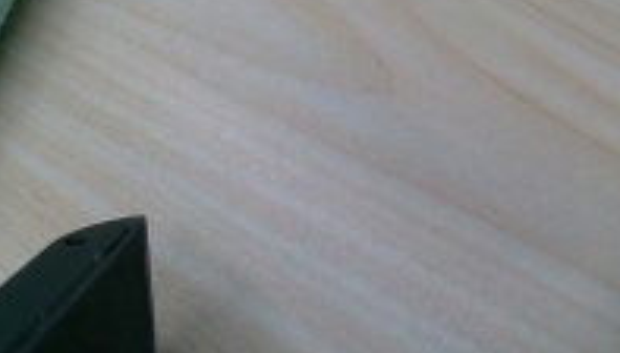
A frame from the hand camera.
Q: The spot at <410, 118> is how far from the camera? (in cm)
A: Around 12.4 centimetres.
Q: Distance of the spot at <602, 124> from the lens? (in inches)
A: I'd say 4.8 inches.
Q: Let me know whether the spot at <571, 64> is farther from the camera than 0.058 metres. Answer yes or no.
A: yes
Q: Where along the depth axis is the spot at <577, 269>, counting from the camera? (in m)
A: I'd estimate 0.107 metres.
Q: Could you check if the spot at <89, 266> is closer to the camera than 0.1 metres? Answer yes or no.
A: yes
